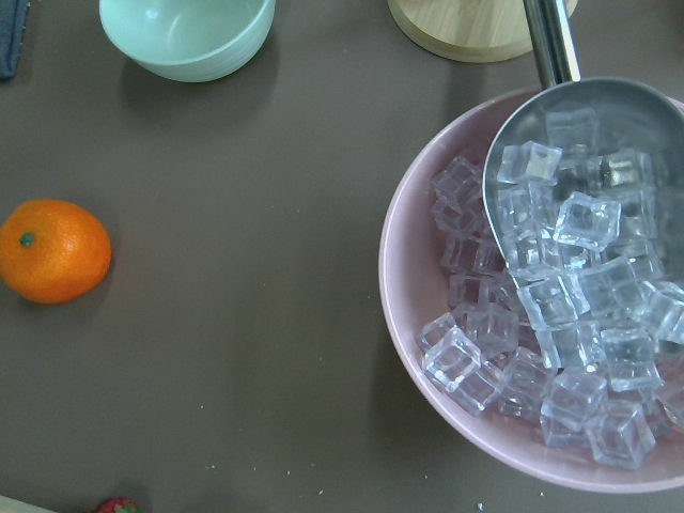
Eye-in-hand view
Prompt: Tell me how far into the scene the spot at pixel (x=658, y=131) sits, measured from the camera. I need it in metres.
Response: Maybe 0.241 m.

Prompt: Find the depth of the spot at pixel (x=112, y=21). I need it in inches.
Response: It's 14.6 in away.

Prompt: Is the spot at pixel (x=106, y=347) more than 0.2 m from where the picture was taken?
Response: Yes.

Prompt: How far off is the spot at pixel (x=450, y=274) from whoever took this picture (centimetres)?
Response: Around 31.8 cm.

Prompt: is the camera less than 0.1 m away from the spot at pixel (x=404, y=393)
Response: No.

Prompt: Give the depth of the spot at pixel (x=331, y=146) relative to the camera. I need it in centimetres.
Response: 37.8 cm or so.

